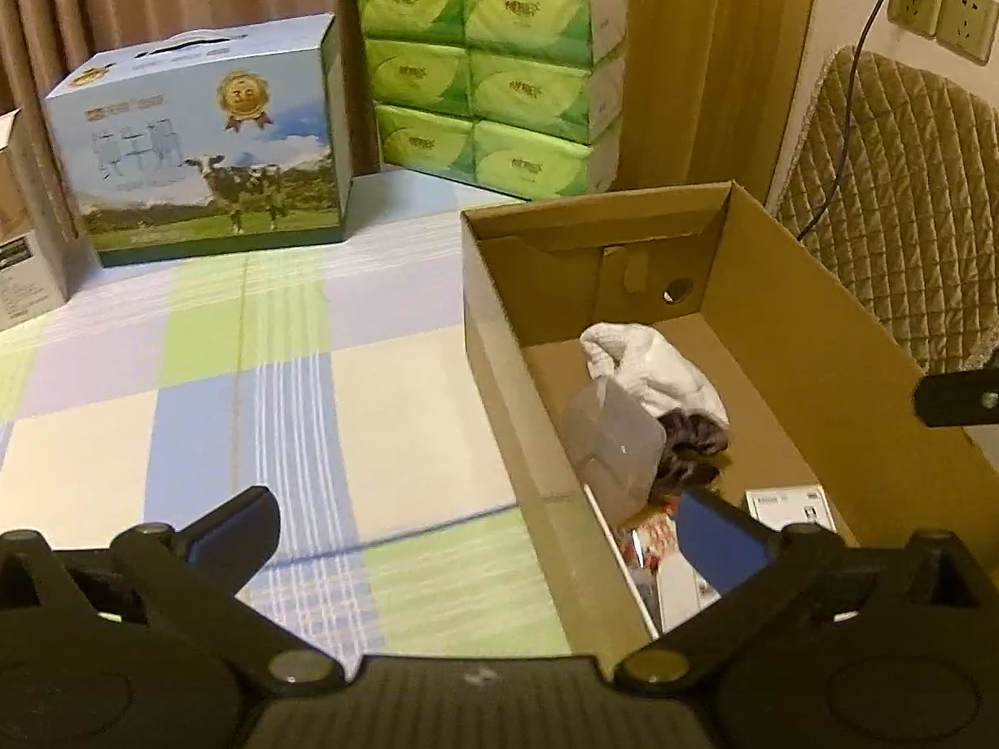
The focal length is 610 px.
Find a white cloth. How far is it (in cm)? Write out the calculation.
Location: (660, 370)
Opposite edges: (585, 330), (728, 418)
Size in the image = sqrt((728 - 585)**2 + (418 - 330)**2) = 168 px
Actual size ~ 11.7 cm
Distance = focal length * actual size / size in the image = 610 * 11.7 / 168 = 42.5 cm
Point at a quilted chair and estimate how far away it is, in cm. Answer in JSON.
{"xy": [929, 235], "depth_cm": 59.5}
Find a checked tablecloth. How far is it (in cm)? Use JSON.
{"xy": [172, 414], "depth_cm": 41.9}
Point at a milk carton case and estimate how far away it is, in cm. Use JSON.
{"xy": [204, 146], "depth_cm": 48.5}
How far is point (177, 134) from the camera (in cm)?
47.1
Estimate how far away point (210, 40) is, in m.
0.47
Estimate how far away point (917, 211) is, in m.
0.60
